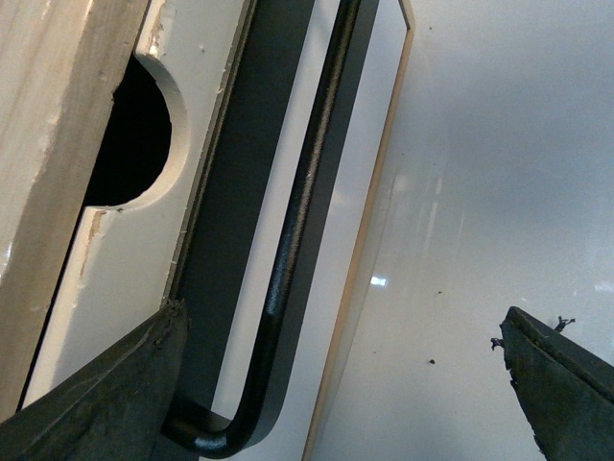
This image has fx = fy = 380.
> closer to camera: the point at (125, 381) or the point at (345, 97)?
(A) the point at (345, 97)
(B) the point at (125, 381)
B
> So how far away from us is the point at (445, 299) in this picture?
(A) 167 millimeters
(B) 346 millimeters
(C) 241 millimeters
C
> What distance is the point at (472, 41) from the camera at?
(A) 150 millimeters
(B) 477 millimeters
(C) 268 millimeters
C
> Estimate the distance between the camera and the point at (26, 130).
(A) 143 millimeters
(B) 85 millimeters
B
> Which is nearest the camera out of the point at (590, 19) and the point at (561, 438)?
(A) the point at (561, 438)
(B) the point at (590, 19)
A
> how far the point at (590, 19) from the point at (125, 381)
(A) 584 millimeters
(B) 167 millimeters
(C) 313 millimeters
C
